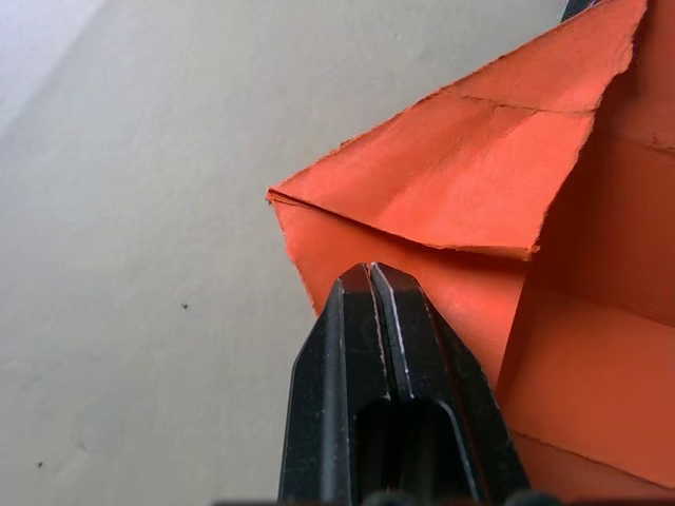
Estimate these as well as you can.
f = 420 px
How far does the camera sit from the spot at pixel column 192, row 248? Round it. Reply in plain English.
The camera is separated from the spot at pixel column 192, row 248 by 11 cm.
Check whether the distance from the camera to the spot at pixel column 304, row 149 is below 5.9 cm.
no
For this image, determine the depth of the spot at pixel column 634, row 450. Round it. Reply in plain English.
The spot at pixel column 634, row 450 appears at a camera distance of 8 cm.
